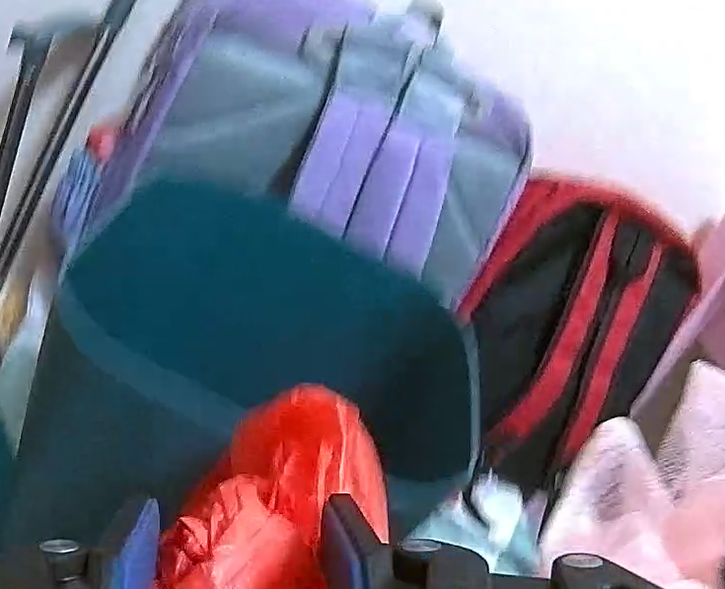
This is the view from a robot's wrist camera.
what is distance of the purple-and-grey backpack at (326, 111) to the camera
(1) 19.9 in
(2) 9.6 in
1
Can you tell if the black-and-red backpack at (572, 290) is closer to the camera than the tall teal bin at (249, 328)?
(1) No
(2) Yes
1
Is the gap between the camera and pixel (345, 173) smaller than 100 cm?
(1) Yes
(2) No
1
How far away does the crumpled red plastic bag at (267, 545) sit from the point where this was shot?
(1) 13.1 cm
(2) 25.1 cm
1
